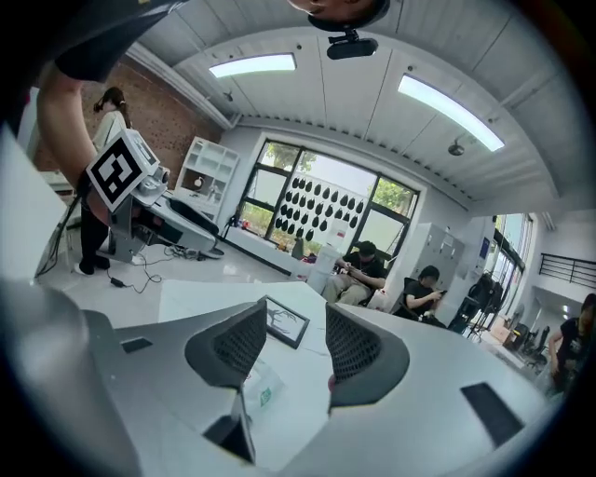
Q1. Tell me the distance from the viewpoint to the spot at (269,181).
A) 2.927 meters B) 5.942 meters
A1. A

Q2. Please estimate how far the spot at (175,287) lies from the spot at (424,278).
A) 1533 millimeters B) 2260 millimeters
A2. B

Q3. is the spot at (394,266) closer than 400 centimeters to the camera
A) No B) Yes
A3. B

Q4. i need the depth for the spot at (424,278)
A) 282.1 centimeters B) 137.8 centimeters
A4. B

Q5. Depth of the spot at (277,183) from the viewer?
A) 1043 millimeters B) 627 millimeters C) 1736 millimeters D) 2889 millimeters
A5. D

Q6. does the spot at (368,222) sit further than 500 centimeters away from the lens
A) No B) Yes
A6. A

